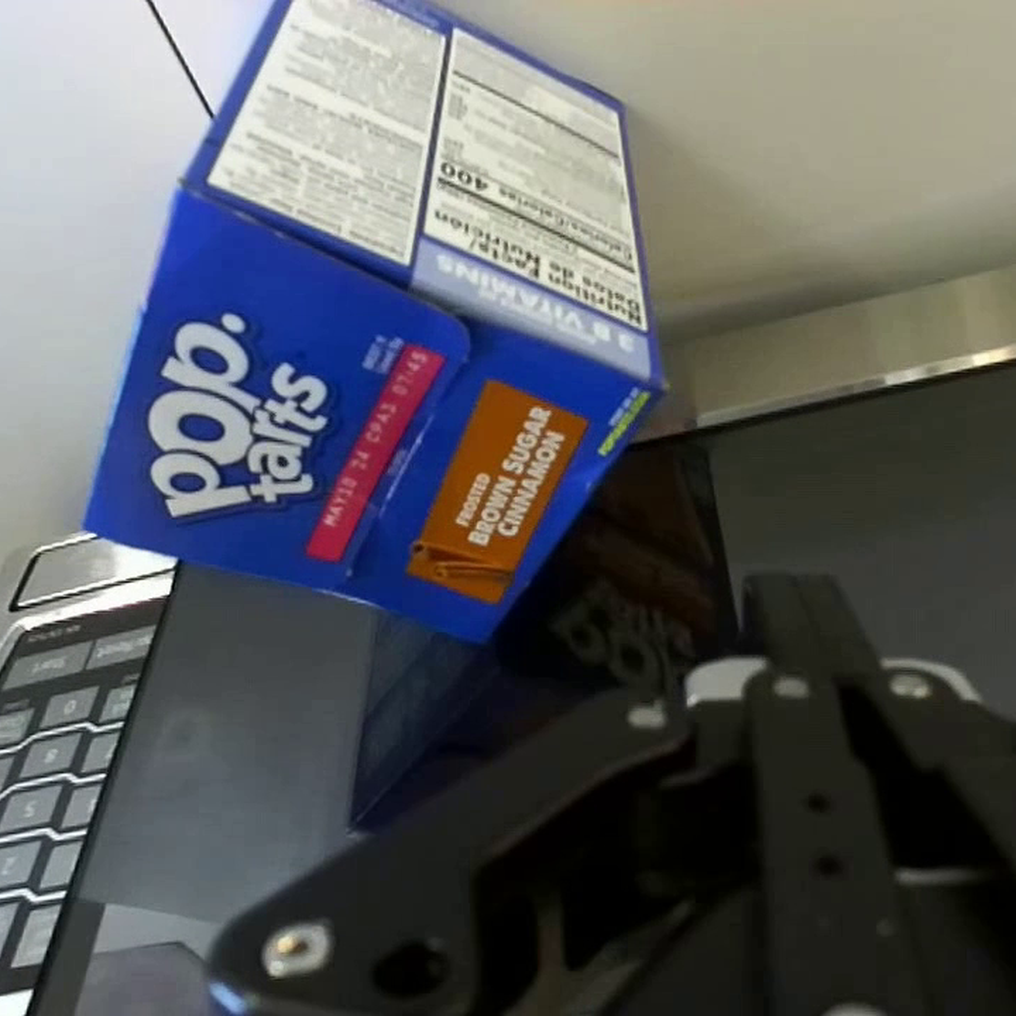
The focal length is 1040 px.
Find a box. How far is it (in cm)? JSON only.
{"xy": [363, 442], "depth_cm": 21.4}
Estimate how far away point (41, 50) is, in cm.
28.9
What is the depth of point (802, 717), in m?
0.12
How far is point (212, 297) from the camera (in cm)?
18.6
